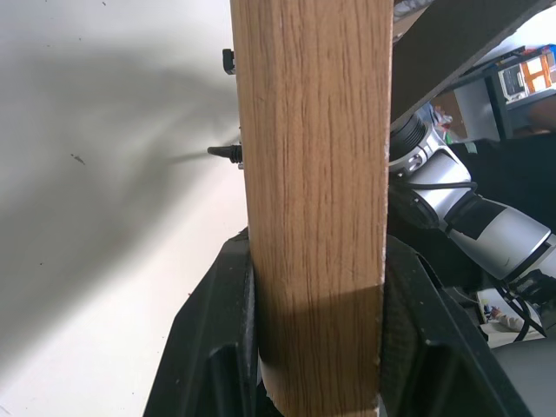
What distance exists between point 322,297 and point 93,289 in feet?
0.540

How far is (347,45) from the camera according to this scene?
0.216 ft

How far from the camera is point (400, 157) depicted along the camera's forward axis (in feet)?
1.049

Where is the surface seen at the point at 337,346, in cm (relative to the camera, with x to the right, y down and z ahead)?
(1.3, 3.0, 7.5)

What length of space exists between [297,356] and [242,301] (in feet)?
0.065

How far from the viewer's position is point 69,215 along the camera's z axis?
0.188 m

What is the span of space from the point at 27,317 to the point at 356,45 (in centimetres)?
18.4

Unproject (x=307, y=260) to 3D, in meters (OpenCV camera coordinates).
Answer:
(0.006, 0.010, 0.071)

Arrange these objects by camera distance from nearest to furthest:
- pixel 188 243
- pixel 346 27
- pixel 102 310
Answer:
1. pixel 346 27
2. pixel 102 310
3. pixel 188 243

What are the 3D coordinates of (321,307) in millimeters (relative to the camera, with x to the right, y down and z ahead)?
(9, 21, 72)

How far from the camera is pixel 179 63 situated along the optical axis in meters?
0.292

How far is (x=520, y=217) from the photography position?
0.307 metres

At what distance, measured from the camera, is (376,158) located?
0.069m

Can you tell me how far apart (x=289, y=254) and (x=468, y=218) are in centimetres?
30.6

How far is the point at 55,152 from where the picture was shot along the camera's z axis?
18.9 centimetres

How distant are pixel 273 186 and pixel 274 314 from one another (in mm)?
28

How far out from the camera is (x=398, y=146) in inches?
12.45

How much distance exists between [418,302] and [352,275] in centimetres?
1.4

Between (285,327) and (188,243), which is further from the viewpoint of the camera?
(188,243)

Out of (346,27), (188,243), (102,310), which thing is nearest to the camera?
(346,27)

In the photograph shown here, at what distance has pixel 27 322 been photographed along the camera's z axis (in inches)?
6.28

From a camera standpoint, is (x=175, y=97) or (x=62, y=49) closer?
(x=62, y=49)

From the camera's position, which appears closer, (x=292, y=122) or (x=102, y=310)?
(x=292, y=122)
